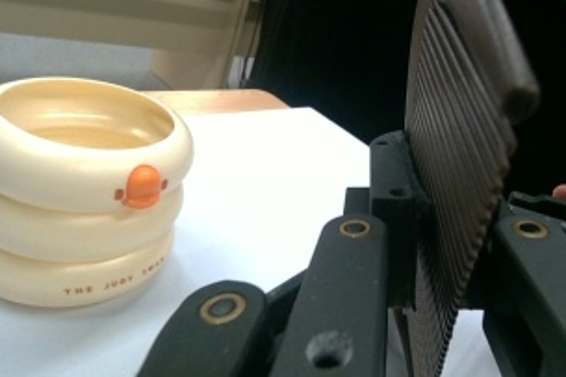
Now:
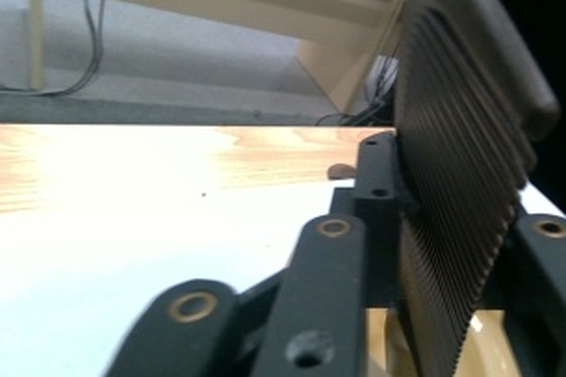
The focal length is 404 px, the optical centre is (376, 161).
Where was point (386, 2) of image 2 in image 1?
[231, 3]
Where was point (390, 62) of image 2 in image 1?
[248, 61]
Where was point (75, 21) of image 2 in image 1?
out of view
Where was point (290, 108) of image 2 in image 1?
hidden
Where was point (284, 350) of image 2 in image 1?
on the gripper
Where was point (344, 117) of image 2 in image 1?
hidden
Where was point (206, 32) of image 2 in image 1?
[38, 54]
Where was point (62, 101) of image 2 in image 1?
out of view
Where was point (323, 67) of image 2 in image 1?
[182, 76]
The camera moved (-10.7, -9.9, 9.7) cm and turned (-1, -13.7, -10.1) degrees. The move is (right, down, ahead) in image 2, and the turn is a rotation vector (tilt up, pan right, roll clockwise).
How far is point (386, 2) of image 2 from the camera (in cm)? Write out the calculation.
Match in image 1: (231, 3)
Lens distortion: small
Corrected for the turn = (231, 3) rotated by (1, 13.7, 10.1) degrees = (361, -12)
Disparity in x = 361 - 386 = -25 px
Pixels from centre = 361 - 376 = -15 px
Depth = (focal length · move right - pixels from centre · move ahead) / disparity = (404 · (-10.7) - (-15) · 9.7) / (-25) = (-4322.8 - (-145.5)) / (-25) = -4177.3 / (-25) = 167.1 cm
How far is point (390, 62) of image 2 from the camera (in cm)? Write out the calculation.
Match in image 1: (248, 61)
Lens distortion: small
Corrected for the turn = (248, 61) rotated by (1, 13.7, 10.1) degrees = (367, 46)
Disparity in x = 367 - 390 = -23 px
Pixels from centre = 367 - 376 = -9 px
Depth = (focal length · move right - pixels from centre · move ahead) / disparity = (404 · (-10.7) - (-9) · 9.7) / (-23) = (-4322.8 - (-87.3)) / (-23) = -4235.5 / (-23) = 184.2 cm
